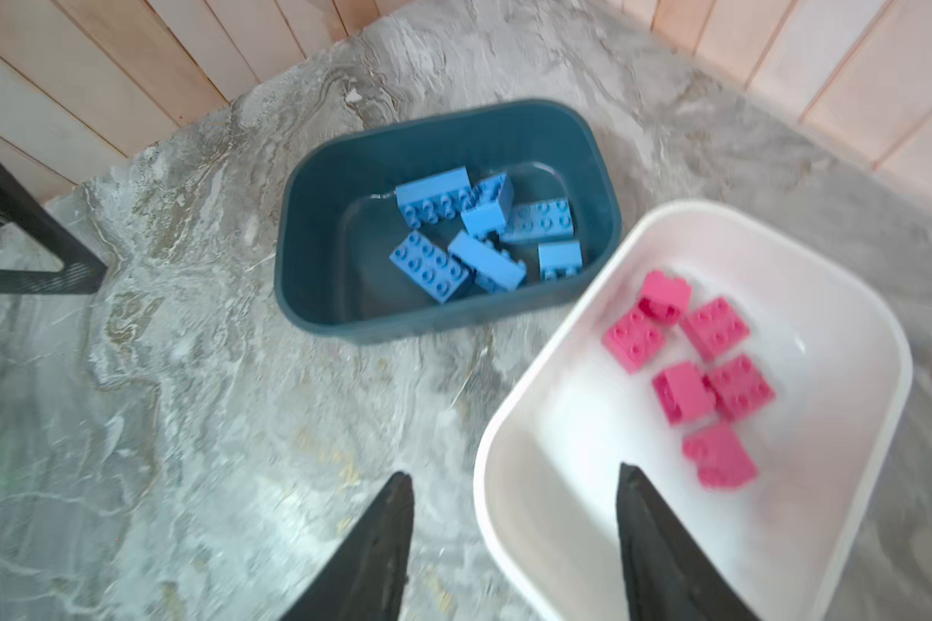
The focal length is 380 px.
Since the blue lego at (418, 257) won't move, the white tub at (577, 420) must go to the left in the image to meet it.
In the image, the blue lego at (418, 257) is, relative to the blue brick at (558, 255), on the left.
The way the white tub at (577, 420) must go, vertically in the frame, to land at the blue lego at (418, 257) is up.
The vertical direction in the picture that takes the white tub at (577, 420) to the blue brick at (558, 255) is up.
